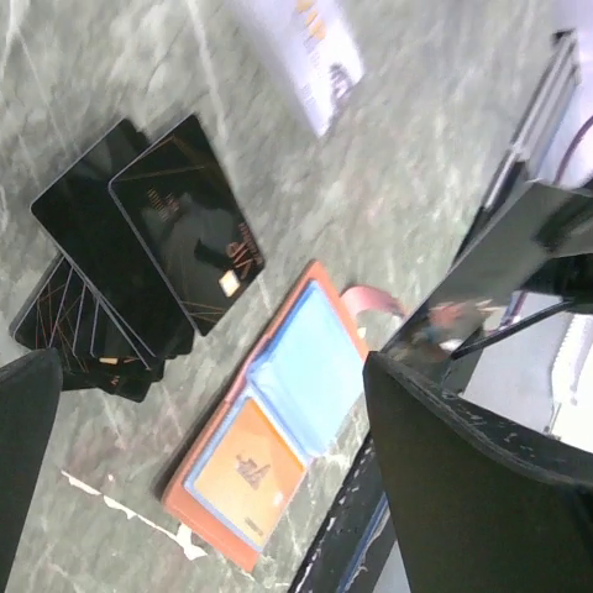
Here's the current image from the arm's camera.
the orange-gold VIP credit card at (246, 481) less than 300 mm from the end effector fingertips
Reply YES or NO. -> YES
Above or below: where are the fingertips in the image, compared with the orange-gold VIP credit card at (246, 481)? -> above
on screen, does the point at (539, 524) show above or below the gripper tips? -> below
